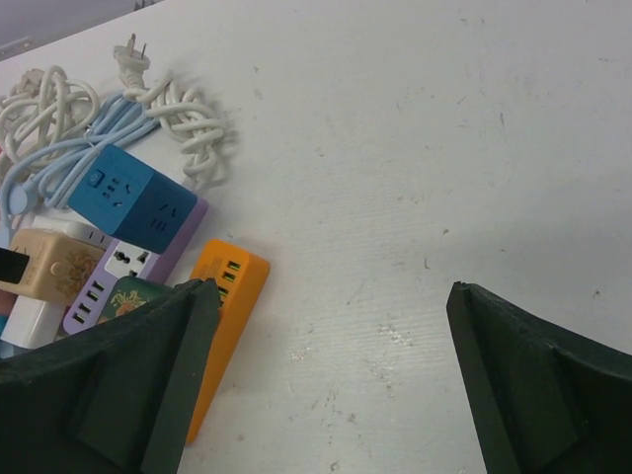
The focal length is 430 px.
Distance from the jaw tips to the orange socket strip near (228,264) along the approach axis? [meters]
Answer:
~0.120 m
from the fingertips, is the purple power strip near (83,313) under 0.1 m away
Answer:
no
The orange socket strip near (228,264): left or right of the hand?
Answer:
left
